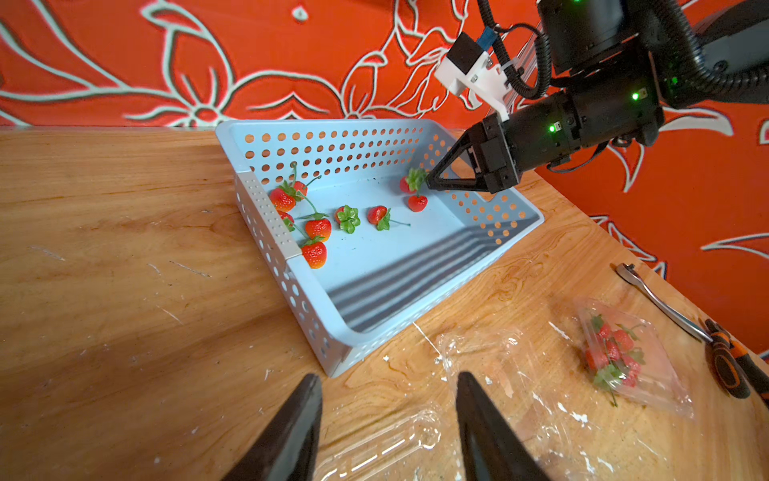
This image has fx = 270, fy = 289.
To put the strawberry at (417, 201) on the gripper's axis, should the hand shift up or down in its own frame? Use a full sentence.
In the gripper frame, the vertical direction toward the strawberry at (417, 201) is down.
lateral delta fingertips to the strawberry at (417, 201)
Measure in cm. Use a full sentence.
Measured sideways from the fingers, the position of the strawberry at (417, 201) is 4.2 cm right.
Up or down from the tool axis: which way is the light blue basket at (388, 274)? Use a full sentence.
To aim directly at the light blue basket at (388, 274), the end effector must shift, in its own frame, down.
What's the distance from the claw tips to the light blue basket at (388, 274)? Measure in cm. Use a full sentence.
The straight-line distance between the gripper tips and the light blue basket at (388, 274) is 19.3 cm.
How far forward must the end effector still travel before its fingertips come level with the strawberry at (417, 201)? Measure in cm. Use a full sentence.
Only counting the approach direction, the strawberry at (417, 201) is forward of the fingertip plane by 29.0 cm.
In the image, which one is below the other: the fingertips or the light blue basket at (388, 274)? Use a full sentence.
The fingertips appear below the light blue basket at (388, 274) in the image.
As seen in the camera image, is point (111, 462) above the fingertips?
No.
